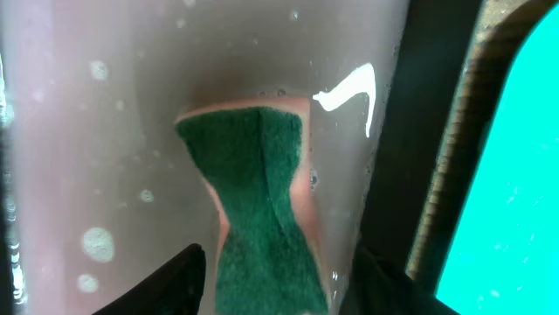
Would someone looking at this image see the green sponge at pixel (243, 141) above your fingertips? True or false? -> True.
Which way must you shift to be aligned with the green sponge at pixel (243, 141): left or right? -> Left.
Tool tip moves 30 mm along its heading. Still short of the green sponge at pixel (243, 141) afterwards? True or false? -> False.
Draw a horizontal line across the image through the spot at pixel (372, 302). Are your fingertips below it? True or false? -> False.
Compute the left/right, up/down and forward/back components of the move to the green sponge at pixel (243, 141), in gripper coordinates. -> Left: 11 mm / up: 35 mm / forward: 18 mm.
